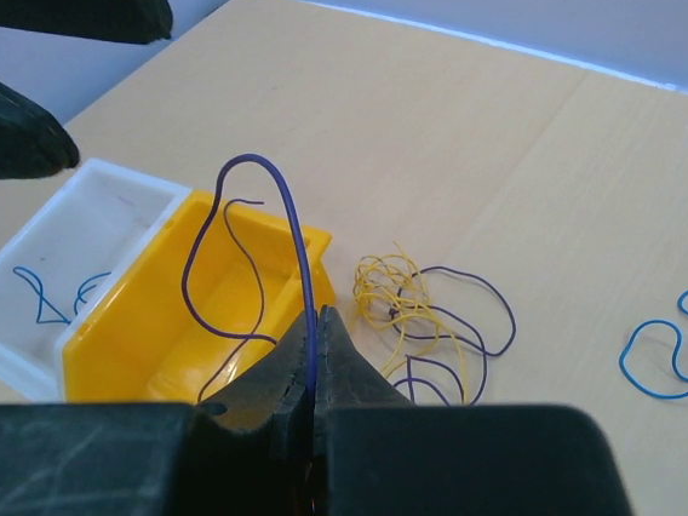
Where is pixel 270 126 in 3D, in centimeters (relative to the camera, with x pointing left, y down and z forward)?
(7.7, -13.8, 50.1)

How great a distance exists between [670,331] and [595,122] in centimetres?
19.9

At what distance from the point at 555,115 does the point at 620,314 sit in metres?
0.200

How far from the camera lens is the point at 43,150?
0.082m

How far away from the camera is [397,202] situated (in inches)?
16.12

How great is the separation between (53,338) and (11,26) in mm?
320

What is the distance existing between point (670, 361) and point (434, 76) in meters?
0.339

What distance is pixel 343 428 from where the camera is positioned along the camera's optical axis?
0.108 feet

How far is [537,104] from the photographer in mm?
443

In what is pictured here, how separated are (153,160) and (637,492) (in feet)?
1.638

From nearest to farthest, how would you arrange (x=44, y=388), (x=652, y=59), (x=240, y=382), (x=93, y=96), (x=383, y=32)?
(x=240, y=382), (x=44, y=388), (x=652, y=59), (x=383, y=32), (x=93, y=96)

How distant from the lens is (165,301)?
34.5 centimetres

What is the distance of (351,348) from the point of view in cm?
10.8

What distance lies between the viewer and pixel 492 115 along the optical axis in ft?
1.464

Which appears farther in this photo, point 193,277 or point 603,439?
point 193,277

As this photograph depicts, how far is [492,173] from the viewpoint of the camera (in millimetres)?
407

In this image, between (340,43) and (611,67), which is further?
(340,43)

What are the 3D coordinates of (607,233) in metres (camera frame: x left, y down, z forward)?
(-0.194, -0.018, 0.354)

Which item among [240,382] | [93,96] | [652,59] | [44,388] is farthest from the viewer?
[93,96]

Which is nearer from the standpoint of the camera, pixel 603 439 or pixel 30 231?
pixel 603 439

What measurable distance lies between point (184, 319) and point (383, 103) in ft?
0.940

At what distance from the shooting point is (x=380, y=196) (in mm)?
417

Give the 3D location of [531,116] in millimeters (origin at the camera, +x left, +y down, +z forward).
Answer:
(-170, -128, 435)
